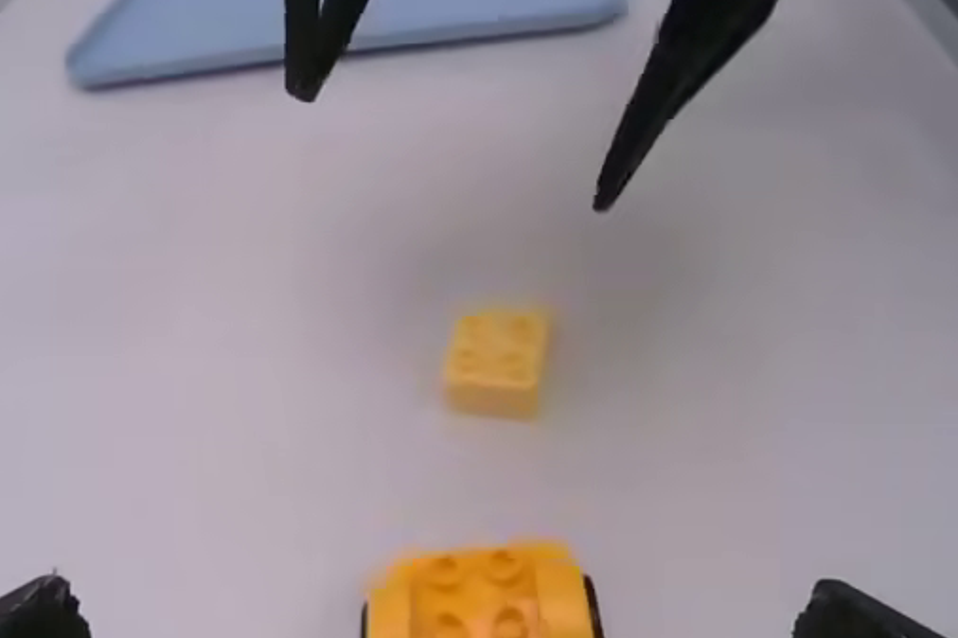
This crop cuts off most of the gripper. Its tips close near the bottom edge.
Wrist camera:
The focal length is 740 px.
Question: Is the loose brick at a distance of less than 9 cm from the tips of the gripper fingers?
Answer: no

